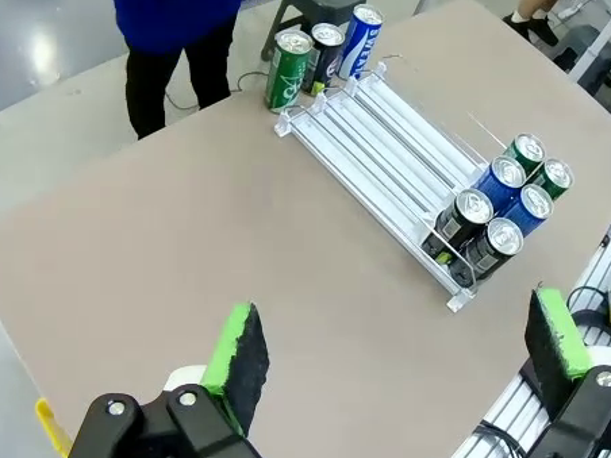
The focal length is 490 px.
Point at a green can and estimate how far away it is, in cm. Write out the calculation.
Location: (292, 42)
Endpoints: (271, 67), (303, 74)
Span in the image = √((303 - 271)² + (74 - 67)²) = 33 px
True span ≈ 4.7 cm
Depth = focal length · true span / span in the image = 490 · 4.7 / 33 = 69.8 cm
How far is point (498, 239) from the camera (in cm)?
58.4
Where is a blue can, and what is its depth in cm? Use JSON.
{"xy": [531, 206], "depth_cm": 61.0}
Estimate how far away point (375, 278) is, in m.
0.644
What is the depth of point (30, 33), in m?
1.808
